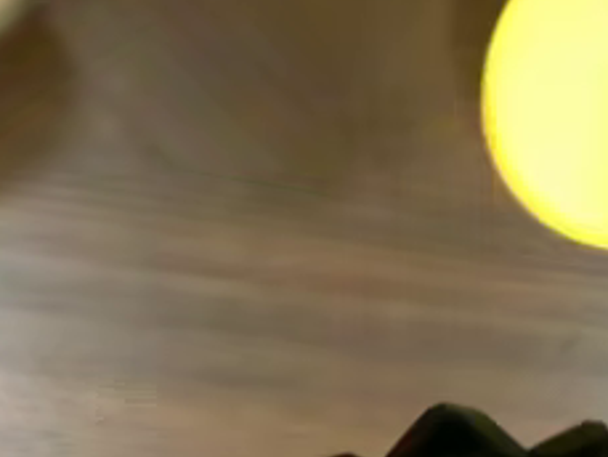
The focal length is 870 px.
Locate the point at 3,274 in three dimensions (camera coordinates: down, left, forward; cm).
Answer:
(0.9, 5.1, 16.5)

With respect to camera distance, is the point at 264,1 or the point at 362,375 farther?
the point at 362,375

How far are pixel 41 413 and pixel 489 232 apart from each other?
3.63 inches

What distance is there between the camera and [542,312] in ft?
0.484

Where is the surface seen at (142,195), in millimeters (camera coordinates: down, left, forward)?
(-5, 26, 154)

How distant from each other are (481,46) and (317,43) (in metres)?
0.025

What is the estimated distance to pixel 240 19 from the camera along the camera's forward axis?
141mm

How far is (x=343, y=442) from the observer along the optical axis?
0.541 feet

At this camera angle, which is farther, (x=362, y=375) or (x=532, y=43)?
(x=362, y=375)

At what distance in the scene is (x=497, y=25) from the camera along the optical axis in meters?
0.126

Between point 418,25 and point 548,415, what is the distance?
0.243 feet

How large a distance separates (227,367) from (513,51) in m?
0.078

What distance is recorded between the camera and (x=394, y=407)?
16.0 centimetres

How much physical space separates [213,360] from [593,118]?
0.081m

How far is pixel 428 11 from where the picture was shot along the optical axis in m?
0.134

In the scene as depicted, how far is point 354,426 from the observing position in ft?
0.535

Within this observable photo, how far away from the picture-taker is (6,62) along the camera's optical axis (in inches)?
5.93

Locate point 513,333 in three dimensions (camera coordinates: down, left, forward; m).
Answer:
(0.019, -0.037, 0.150)

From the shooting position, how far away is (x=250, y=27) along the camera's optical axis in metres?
0.140

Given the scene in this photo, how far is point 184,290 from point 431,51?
60 millimetres
